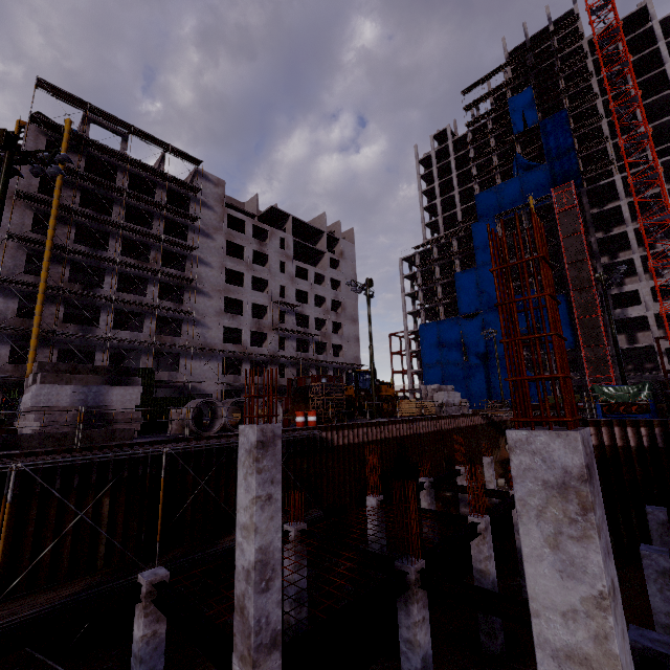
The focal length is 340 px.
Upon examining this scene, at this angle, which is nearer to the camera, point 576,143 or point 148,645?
point 148,645

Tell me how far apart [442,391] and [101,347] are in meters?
34.6

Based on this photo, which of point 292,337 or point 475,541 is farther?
point 292,337

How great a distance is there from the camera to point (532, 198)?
52.8 metres

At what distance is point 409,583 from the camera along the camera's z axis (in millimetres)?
9016

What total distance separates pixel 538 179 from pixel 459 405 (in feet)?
148

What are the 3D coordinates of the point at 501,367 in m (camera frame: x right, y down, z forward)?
(26.32, 5.20, 52.81)

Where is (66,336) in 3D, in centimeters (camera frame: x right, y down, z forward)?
(-2477, 14, 3091)

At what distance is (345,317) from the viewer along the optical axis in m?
60.9

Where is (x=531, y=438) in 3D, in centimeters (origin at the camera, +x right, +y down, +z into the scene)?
(186, 98, 318)

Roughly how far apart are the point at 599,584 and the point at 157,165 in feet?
170

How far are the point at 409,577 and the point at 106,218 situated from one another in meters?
41.4

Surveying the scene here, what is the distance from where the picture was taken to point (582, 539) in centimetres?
283

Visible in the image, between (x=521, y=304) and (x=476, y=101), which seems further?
(x=476, y=101)

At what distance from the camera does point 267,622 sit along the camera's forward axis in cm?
580

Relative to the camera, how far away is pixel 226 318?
4338 cm

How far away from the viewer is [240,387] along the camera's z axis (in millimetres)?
43125

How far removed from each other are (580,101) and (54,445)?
3027 inches

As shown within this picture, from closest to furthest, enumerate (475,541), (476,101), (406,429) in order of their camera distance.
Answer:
1. (475,541)
2. (406,429)
3. (476,101)

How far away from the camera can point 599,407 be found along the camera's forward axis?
1812 centimetres

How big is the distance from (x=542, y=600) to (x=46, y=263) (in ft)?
126

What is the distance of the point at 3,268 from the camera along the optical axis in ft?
94.3

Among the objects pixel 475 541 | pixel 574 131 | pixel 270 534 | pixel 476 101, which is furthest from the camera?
pixel 476 101
